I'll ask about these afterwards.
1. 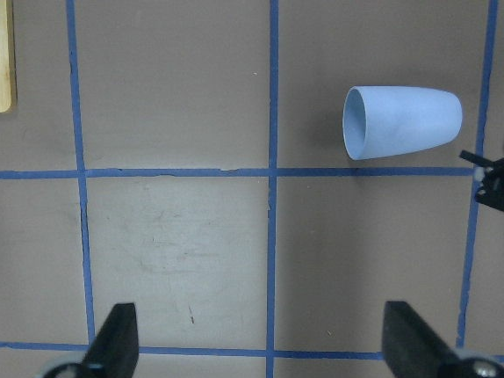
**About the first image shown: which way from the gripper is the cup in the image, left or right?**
right

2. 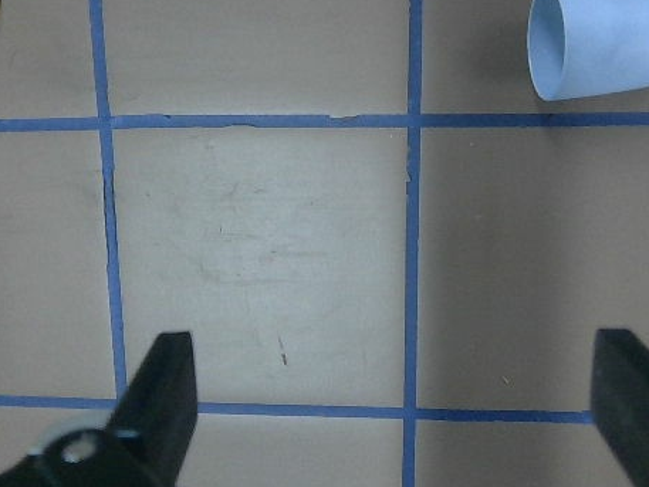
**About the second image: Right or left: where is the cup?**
right

